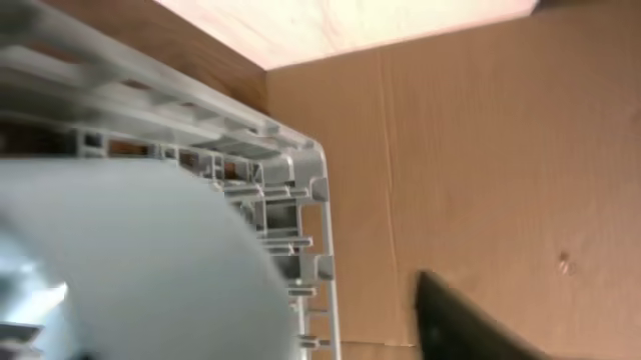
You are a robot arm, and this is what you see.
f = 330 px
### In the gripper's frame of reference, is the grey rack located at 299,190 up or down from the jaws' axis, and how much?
11.1 centimetres down

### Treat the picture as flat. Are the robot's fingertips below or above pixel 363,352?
Above

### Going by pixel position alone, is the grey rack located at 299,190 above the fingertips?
Yes

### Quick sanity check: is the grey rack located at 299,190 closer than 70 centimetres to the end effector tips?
Yes

